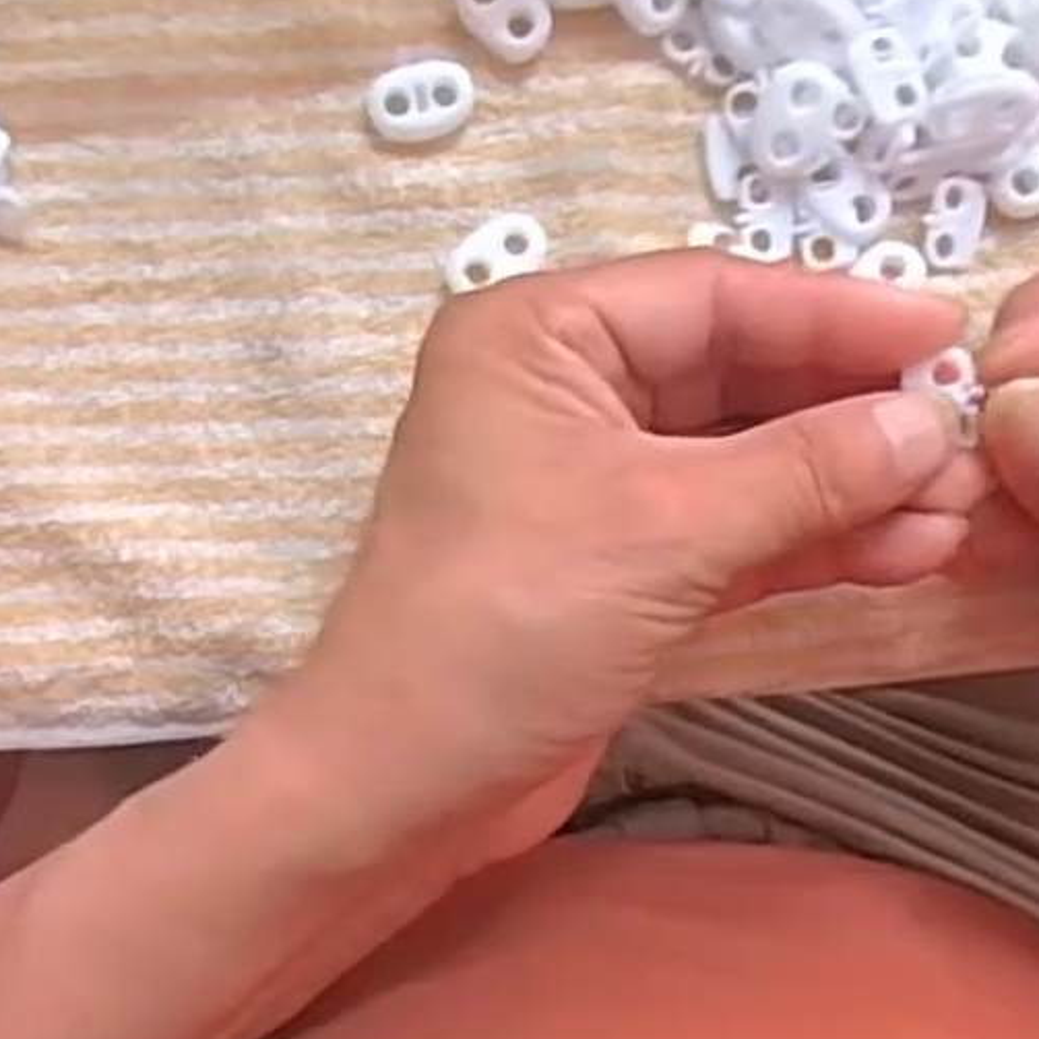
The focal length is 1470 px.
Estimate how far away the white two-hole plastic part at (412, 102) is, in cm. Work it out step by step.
Endpoints: (363, 101), (476, 101)
Physical size ≈ 2.4 cm
Apparent size = 476 - 363 = 113 px
Distance = focal length · physical size / apparent size = 1470 · 2.4 / 113 = 31.2 cm
